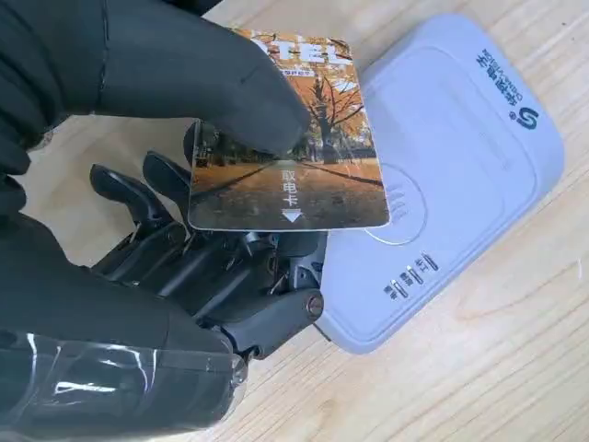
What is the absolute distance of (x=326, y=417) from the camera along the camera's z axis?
18.0 centimetres

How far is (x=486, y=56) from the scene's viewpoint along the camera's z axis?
0.158 metres

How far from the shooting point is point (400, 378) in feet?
0.599

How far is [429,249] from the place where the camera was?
154mm

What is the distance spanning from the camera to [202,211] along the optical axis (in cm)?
11.0

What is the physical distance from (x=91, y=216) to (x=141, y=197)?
0.041 metres

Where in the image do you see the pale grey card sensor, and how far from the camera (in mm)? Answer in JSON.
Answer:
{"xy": [456, 176], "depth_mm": 155}

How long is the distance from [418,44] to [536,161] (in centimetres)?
6.6

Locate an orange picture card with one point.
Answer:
[291, 176]

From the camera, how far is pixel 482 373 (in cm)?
18.8

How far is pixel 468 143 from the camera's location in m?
0.156

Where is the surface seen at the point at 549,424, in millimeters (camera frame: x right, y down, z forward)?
(127, 101, 195)

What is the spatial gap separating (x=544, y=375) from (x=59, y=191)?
0.240 m

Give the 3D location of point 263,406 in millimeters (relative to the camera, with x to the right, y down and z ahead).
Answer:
(-14, 82, 175)

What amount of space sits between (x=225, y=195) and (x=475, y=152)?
10.2cm

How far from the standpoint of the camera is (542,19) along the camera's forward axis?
17.6 centimetres
